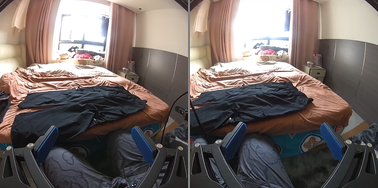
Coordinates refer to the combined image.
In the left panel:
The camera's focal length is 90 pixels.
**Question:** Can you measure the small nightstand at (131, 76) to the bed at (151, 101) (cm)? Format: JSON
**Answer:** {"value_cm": 125.1}

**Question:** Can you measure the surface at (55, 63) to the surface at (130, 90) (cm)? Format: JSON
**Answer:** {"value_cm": 135.6}

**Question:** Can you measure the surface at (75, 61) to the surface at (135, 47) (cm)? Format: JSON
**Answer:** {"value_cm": 152.4}

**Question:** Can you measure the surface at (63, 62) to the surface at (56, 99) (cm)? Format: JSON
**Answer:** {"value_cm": 125.8}

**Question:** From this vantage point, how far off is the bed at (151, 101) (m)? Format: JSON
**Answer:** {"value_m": 0.668}

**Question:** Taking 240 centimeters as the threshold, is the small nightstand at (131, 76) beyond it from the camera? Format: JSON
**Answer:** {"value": false}

